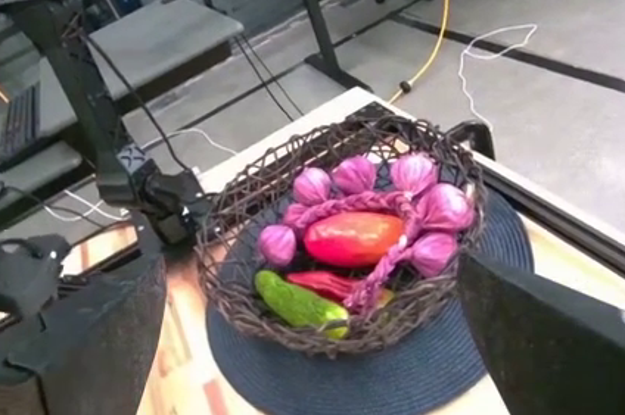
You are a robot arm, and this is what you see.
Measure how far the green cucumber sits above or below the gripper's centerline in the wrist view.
Down 8.4in
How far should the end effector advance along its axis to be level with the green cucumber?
Approx. 11.3in
